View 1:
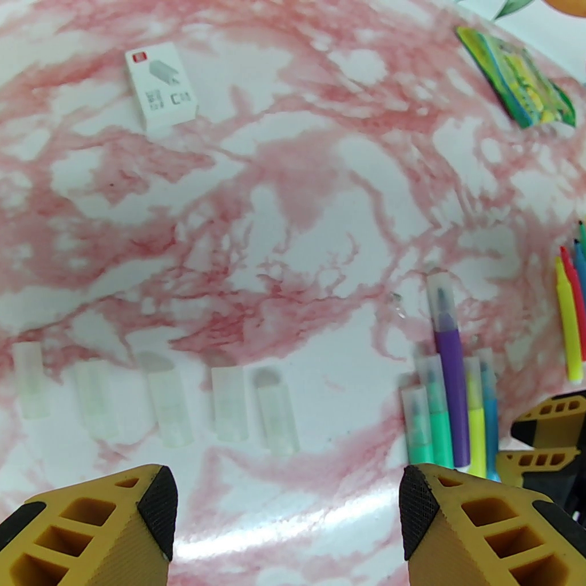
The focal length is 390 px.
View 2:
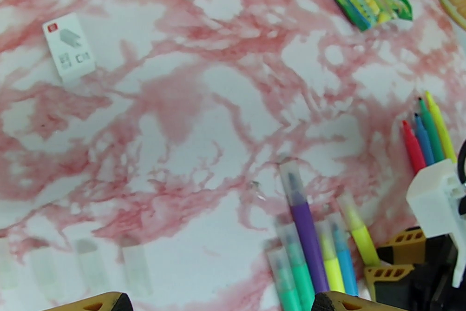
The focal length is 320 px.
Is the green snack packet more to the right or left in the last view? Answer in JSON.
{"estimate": "right"}
